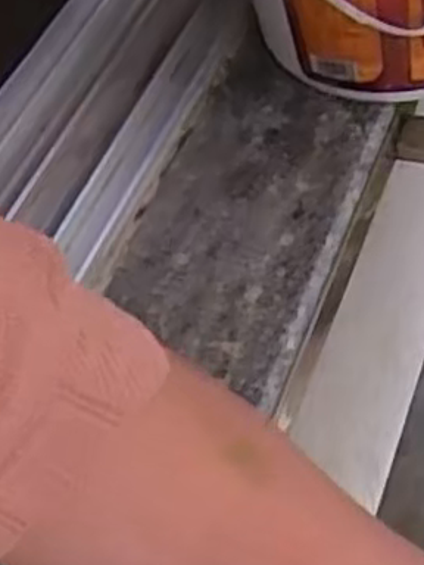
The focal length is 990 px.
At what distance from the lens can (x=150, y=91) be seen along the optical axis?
0.609m

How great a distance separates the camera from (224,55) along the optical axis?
2.087 feet

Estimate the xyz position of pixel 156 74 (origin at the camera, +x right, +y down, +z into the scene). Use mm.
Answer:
(-35, -130, 613)

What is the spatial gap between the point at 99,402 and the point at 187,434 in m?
0.033

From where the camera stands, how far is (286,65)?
61.6cm

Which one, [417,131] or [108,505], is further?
[417,131]

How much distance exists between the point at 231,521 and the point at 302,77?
35.8cm

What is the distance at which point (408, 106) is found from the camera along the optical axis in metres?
0.617

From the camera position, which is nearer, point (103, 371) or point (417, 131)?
point (103, 371)

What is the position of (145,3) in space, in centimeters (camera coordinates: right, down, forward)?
(-4.4, -18.1, 63.5)

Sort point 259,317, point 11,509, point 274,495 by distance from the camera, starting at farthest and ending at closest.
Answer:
1. point 259,317
2. point 274,495
3. point 11,509

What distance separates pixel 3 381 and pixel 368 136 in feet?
1.169

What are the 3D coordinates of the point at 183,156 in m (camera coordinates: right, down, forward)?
(-0.018, -0.077, 0.606)

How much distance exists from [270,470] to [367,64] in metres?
0.311

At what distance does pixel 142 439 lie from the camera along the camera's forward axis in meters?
0.308

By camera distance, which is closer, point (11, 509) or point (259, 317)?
point (11, 509)

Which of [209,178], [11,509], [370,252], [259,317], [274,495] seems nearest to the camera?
[11,509]

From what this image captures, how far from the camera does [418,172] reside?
0.701 meters

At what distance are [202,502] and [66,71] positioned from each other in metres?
0.370

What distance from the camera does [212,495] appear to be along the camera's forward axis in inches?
12.69

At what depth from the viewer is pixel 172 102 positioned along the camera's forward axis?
614 millimetres

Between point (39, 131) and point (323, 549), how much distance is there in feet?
1.139

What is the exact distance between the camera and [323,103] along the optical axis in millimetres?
606
